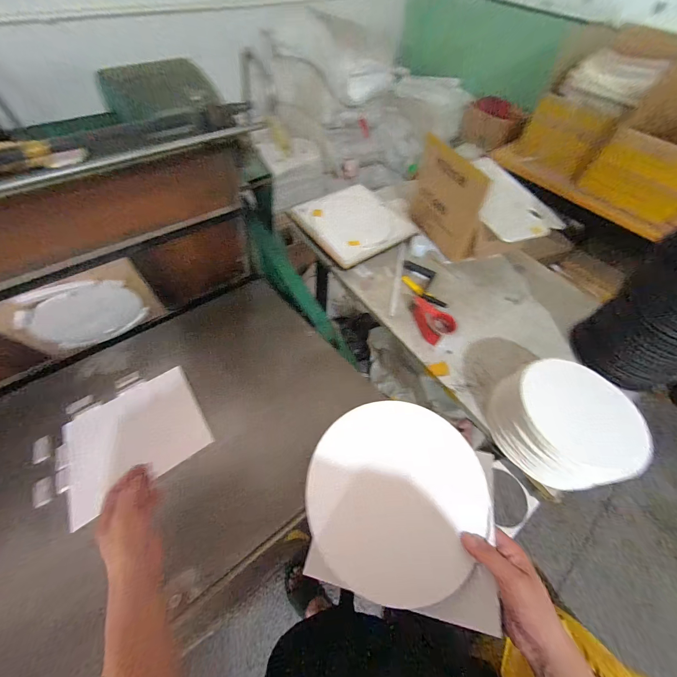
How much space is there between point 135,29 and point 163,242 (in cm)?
164.0

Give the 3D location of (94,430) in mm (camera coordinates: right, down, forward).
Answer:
(-518, 197, 615)

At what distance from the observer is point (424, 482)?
0.397 meters

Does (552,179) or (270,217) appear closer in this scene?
(270,217)

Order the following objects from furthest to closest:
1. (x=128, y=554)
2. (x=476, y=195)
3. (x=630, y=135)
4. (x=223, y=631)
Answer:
(x=630, y=135) → (x=476, y=195) → (x=223, y=631) → (x=128, y=554)

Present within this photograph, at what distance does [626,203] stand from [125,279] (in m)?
2.101

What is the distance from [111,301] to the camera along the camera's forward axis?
2.655 feet

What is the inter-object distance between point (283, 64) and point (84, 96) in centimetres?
107.8

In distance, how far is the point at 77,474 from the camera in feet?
1.859

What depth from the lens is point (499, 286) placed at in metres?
1.048

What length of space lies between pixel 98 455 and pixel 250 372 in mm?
355

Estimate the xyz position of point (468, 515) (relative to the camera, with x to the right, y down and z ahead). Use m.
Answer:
(0.171, 0.233, 0.380)

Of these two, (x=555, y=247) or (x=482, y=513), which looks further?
(x=555, y=247)

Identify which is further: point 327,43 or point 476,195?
point 327,43

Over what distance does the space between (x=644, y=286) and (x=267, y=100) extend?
2.197m

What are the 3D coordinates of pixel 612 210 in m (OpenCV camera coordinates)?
(1.359, -0.637, 1.435)

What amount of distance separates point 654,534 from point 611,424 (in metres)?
1.134

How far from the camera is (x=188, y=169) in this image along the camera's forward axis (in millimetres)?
700

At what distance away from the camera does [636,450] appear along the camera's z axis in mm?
620

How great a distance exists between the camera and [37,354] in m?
0.761

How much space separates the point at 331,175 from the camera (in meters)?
1.775

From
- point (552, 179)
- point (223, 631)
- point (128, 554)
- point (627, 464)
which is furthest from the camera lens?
point (552, 179)

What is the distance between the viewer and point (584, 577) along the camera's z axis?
125.1cm
